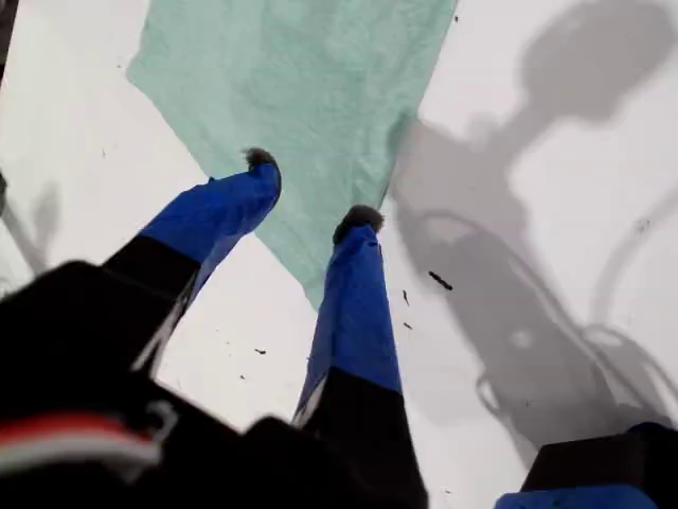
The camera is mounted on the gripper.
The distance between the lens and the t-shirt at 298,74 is 0.320 metres.
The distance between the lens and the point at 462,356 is 0.286 metres.
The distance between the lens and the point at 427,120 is 0.280 metres.
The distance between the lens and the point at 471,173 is 0.270 metres.
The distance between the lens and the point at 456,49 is 0.263 metres.
